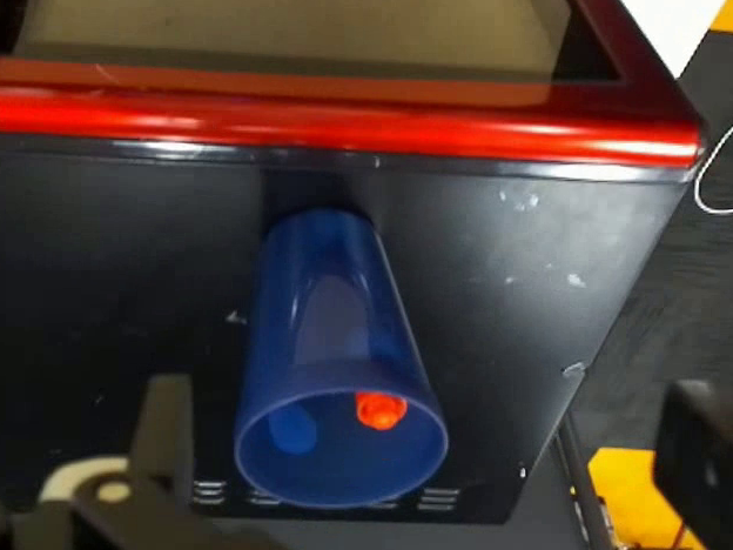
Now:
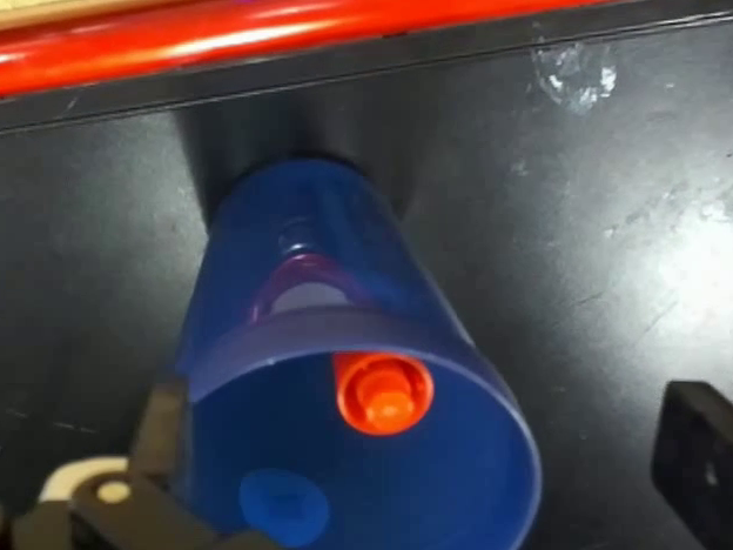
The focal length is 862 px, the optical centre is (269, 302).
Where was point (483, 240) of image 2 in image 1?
[433, 270]
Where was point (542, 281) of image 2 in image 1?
[462, 298]
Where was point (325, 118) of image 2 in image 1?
[357, 189]
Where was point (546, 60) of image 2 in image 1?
[501, 183]
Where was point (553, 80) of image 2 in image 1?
[502, 195]
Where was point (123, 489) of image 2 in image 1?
on the gripper
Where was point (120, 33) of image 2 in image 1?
[239, 115]
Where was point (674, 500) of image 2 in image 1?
on the gripper
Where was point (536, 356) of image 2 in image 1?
[446, 338]
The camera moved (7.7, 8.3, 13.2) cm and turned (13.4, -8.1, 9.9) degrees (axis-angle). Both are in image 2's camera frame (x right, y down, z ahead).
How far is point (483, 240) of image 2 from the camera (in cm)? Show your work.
In image 1: (433, 270)
Lens distortion: small
Corrected for the turn = (433, 270) rotated by (-13.4, 8.1, -9.9) degrees = (577, 435)
Shift in y = 435 - 240 = 195 px
Pixels from centre = 435 - 302 = 133 px
Depth = (focal length × move down - pixels from centre × move ahead) / shift = (862 × 8.3 - 133 × 13.2) / 195 = (7154.6 - 1755.6) / 195 = 5399 / 195 = 27.7 cm
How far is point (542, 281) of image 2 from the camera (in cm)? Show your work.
In image 1: (462, 298)
Lens distortion: small
Corrected for the turn = (462, 298) rotated by (-13.4, 8.1, -9.9) degrees = (615, 460)
Shift in y = 460 - 281 = 179 px
Pixels from centre = 460 - 302 = 158 px
Depth = (focal length × move down - pixels from centre × move ahead) / shift = (862 × 8.3 - 158 × 13.2) / 179 = (7154.6 - 2085.6) / 179 = 5069 / 179 = 28.3 cm
